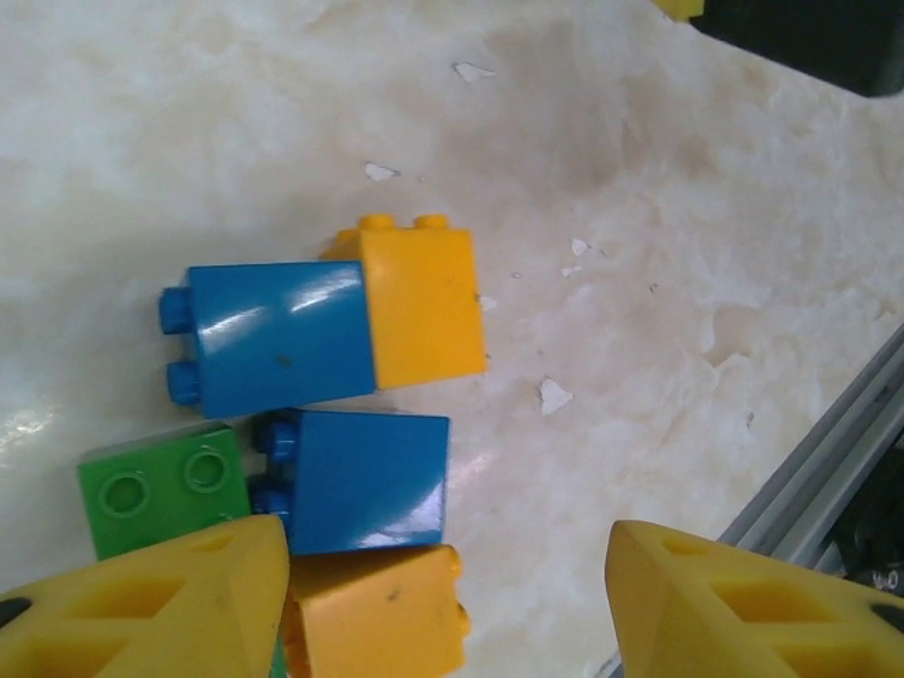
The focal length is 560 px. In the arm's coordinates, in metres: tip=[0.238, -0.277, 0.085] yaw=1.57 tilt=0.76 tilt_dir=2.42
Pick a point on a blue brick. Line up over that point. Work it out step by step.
Blue brick: pixel (276, 339)
Going straight down, the gripper lands at: (354, 504)
Offset right in the image ≈ -0.019 m
Offset up in the image ≈ 0.037 m
Image right, in the arm's axes = (cos(yaw), sin(yaw)) = (cos(1.57), sin(1.57)) = (0.001, 1.000)
Image up, in the arm's axes = (-sin(yaw), cos(yaw)) = (-1.000, 0.001)
Move = offset right × image right + offset up × image up = -0.019 × (0.001, 1.000) + 0.037 × (-1.000, 0.001) = (-0.037, -0.019) m
Goal = tip + move = (0.238, -0.277) + (-0.037, -0.019) = (0.201, -0.296) m
Distance to move = √((-0.037)² + (-0.019)²) = 0.042 m
Already lined up (within 0.02 m)? 0.042 ≥ 0.02, so no
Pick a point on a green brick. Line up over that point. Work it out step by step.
Green brick: pixel (149, 495)
Going straight down, the gripper lands at: (354, 504)
Offset right in the image ≈ -0.042 m
Offset up in the image ≈ 0.004 m
Image right, in the arm's axes = (cos(yaw), sin(yaw)) = (cos(1.57), sin(1.57)) = (0.001, 1.000)
Image up, in the arm's axes = (-sin(yaw), cos(yaw)) = (-1.000, 0.001)
Move = offset right × image right + offset up × image up = -0.042 × (0.001, 1.000) + 0.004 × (-1.000, 0.001) = (-0.004, -0.042) m
Goal = tip + move = (0.238, -0.277) + (-0.004, -0.042) = (0.234, -0.319) m
Distance to move = √((-0.004)² + (-0.042)²) = 0.042 m
Already lined up (within 0.02 m)? 0.042 ≥ 0.02, so no
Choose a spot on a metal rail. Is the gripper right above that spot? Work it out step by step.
Metal rail: pixel (827, 452)
Going straight down, the gripper lands at: (354, 504)
Offset right in the image ≈ 0.275 m
Offset up in the image ≈ -0.005 m (as if seen from straight overhead; perspective puts the point's pixel above the landing spot)
Image right, in the arm's axes = (cos(yaw), sin(yaw)) = (cos(1.57), sin(1.57)) = (0.001, 1.000)
Image up, in the arm's axes = (-sin(yaw), cos(yaw)) = (-1.000, 0.001)
Move = offset right × image right + offset up × image up = 0.275 × (0.001, 1.000) + (-0.005) × (-1.000, 0.001) = (0.005, 0.275) m
Goal = tip + move = (0.238, -0.277) + (0.005, 0.275) = (0.243, -0.002) m
Distance to move = √(0.005² + 0.275²) = 0.275 m
Lined up (within 0.02 m)? 0.275 ≥ 0.02, so no
